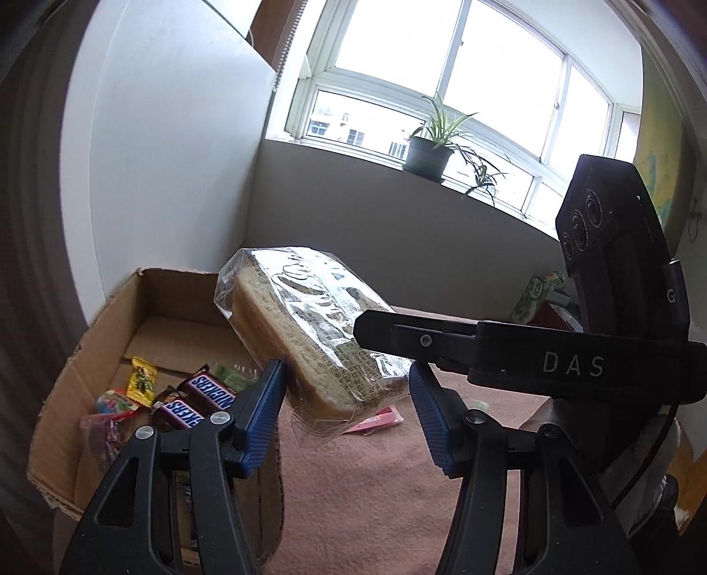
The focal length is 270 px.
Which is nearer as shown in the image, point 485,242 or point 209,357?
point 209,357

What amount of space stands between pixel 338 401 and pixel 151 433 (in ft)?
0.235

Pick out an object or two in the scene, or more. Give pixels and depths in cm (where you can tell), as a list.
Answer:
- cardboard box (89, 350)
- bagged bread (305, 327): 12.4 cm

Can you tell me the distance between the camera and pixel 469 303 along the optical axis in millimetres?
1004

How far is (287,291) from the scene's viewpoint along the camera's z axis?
13.5 centimetres

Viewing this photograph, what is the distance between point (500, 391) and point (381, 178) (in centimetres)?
64.5

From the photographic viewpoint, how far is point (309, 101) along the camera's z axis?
3.859 ft

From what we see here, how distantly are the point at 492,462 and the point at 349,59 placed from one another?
1.668 m

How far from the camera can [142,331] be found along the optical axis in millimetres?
235

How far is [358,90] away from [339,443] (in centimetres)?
154.8

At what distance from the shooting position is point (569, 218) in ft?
0.382

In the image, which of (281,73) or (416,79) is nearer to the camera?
(281,73)

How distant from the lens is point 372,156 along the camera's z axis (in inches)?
52.02

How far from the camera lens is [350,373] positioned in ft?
0.382

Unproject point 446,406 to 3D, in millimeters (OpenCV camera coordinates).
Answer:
(32, 37, 80)

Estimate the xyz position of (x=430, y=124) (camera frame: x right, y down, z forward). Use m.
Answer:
(0.268, -0.554, 0.734)

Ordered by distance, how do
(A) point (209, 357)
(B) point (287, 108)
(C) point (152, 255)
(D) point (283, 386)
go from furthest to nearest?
(B) point (287, 108)
(C) point (152, 255)
(A) point (209, 357)
(D) point (283, 386)

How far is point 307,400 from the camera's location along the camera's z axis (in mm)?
107
